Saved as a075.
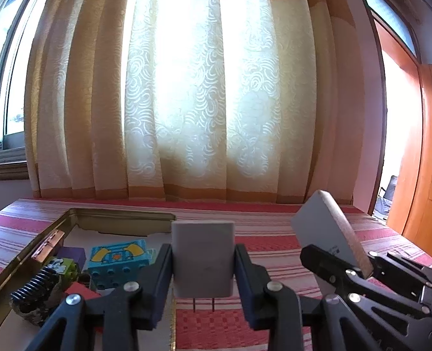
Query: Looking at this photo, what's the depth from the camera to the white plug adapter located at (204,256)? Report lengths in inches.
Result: 4.0 inches
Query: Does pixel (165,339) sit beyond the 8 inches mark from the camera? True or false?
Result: False
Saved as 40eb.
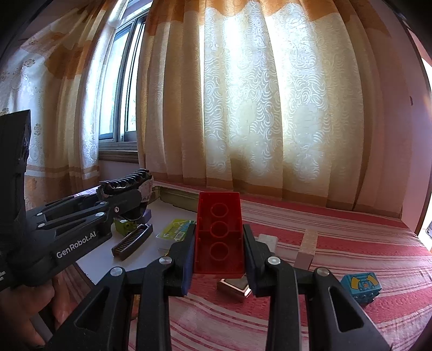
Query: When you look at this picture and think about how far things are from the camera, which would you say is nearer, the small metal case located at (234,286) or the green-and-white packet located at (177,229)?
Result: The small metal case
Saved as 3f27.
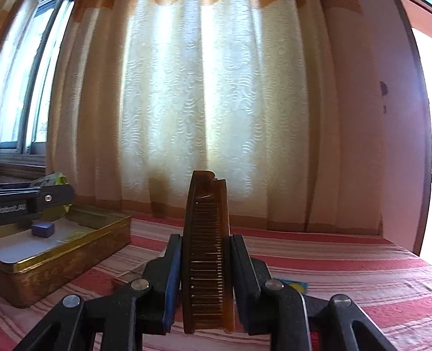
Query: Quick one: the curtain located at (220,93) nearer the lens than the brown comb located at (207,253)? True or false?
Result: False
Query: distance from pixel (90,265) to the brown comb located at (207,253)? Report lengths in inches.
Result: 9.9 inches
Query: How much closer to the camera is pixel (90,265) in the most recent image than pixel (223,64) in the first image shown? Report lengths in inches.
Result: 5.7 inches
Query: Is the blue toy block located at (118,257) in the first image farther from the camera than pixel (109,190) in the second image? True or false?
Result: True
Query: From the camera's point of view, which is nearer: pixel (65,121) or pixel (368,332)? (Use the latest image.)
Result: Pixel (368,332)
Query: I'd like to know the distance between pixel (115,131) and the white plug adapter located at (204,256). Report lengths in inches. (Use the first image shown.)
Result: 16.1 inches
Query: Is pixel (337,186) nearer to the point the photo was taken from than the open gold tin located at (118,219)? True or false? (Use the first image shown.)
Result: False
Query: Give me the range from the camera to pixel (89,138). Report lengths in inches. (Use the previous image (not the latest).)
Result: 28.3 inches
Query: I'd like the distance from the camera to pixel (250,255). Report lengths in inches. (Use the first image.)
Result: 11.5 inches
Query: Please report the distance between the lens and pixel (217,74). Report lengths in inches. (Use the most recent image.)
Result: 23.1 inches
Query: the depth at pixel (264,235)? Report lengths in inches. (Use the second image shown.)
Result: 10.8 inches
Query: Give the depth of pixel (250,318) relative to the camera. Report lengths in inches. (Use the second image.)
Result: 5.5 inches
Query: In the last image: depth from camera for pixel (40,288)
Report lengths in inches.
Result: 6.7 inches
